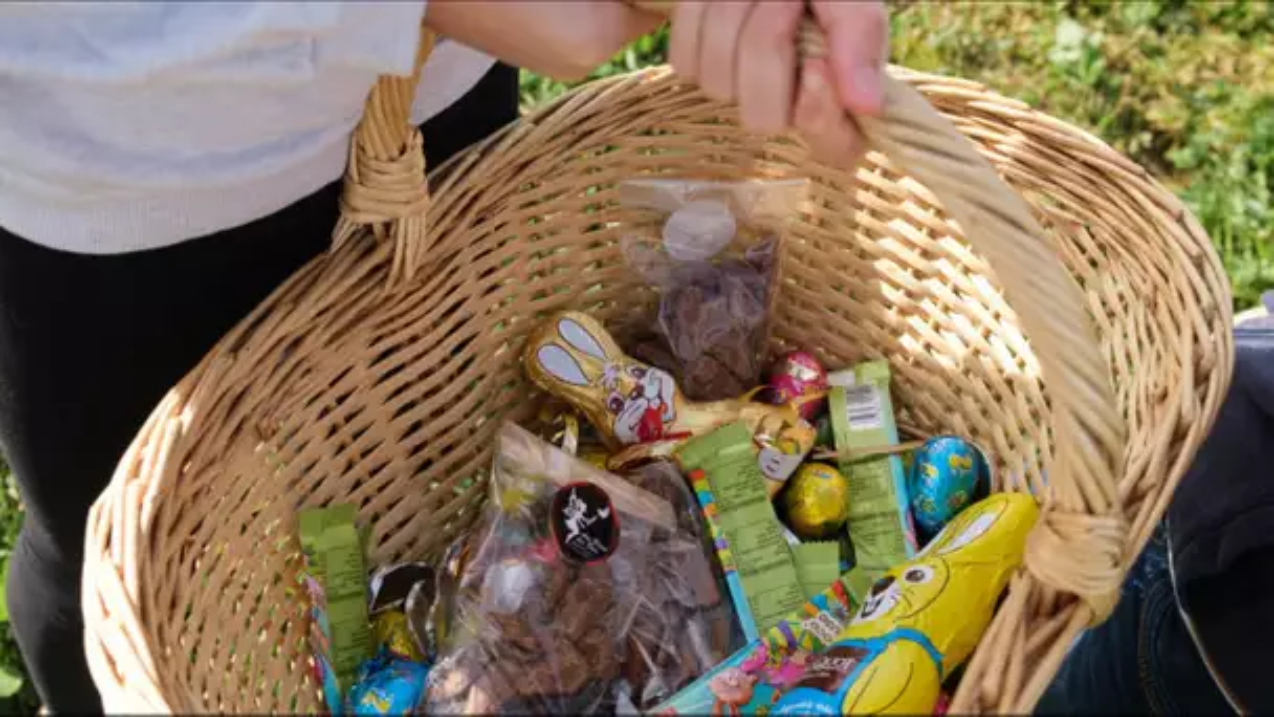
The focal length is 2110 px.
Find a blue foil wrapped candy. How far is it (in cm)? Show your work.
Location: (946, 481)
Endpoints: (920, 531), (967, 441)
Apparent size = sqrt((967 - 920)^2 + (531 - 441)^2) = 102 px
Physical size: about 4.6 cm
Depth = focal length * physical size / apparent size = 2110 * 4.6 / 102 = 95.2 cm
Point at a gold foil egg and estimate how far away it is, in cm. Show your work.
Location: (816, 502)
Endpoints: (814, 539), (820, 464)
Apparent size = sqrt((820 - 814)^2 + (539 - 464)^2) = 75 px
Physical size: about 3.5 cm
Depth = focal length * physical size / apparent size = 2110 * 3.5 / 75 = 98.5 cm
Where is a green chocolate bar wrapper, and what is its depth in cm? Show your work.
Location: (870, 474)
Endpoints: (860, 363), (866, 594)
Apparent size = sqrt((866 - 860)^2 + (594 - 363)^2) = 231 px
Physical size: about 10.8 cm
Depth = focal length * physical size / apparent size = 2110 * 10.8 / 231 = 98.6 cm
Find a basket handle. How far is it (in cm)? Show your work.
Location: (388, 172)
Endpoints: (388, 286), (422, 24)
Apparent size = sqrt((422 - 388)^2 + (286 - 24)^2) = 264 px
Physical size: about 10.9 cm
Depth = focal length * physical size / apparent size = 2110 * 10.9 / 264 = 87.1 cm
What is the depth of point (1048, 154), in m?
0.966
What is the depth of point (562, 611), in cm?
88.8
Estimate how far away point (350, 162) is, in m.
0.864
